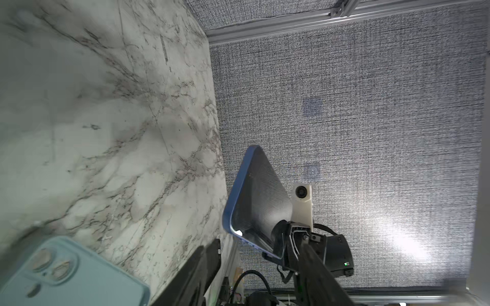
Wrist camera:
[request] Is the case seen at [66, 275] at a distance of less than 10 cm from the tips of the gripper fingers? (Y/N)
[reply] N.
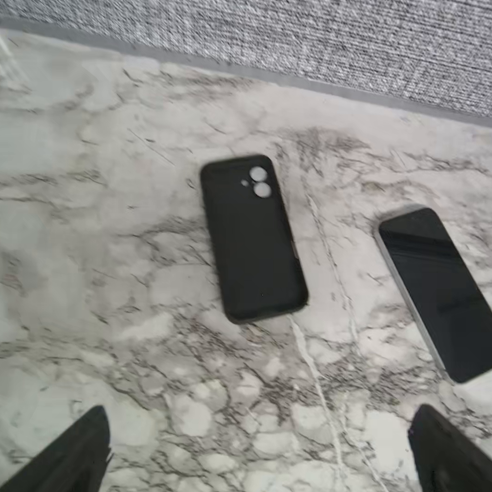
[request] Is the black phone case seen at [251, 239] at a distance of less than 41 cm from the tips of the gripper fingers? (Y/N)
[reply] Y.
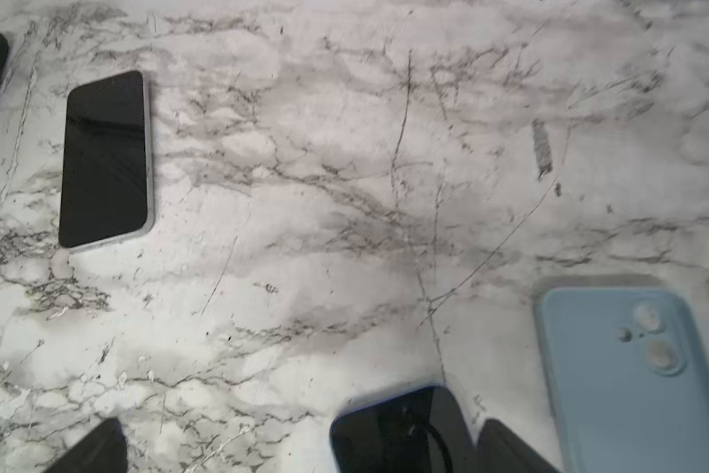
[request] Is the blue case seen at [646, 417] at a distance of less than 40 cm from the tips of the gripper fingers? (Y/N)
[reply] Y.
